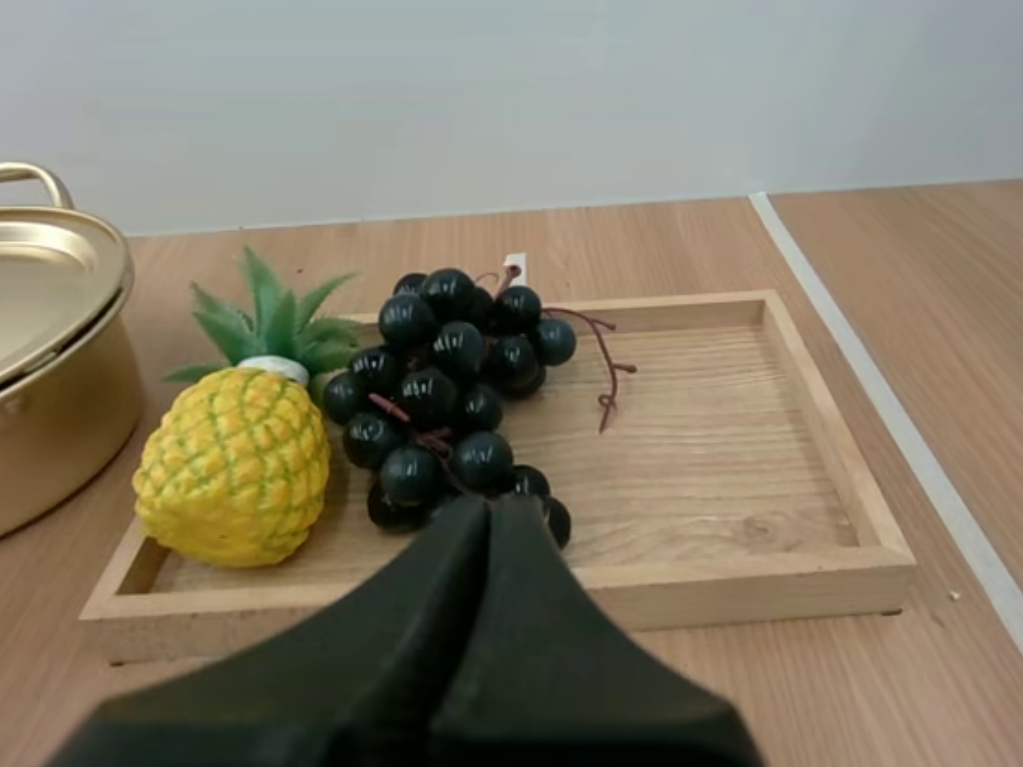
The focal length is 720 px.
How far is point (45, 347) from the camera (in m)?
0.251
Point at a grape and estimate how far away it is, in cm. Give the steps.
Location: (446, 389)
Edges: (406, 377), (449, 420)
Span in the image = √((449 − 406)² + (420 − 377)²) = 61 px
Real span ≈ 2.1 cm
Distance = focal length × real span / span in the image = 720 × 2.1 / 61 = 24.8 cm
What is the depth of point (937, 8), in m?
0.423
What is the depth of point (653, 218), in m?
0.467
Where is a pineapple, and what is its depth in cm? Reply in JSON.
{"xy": [233, 460], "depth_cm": 22.0}
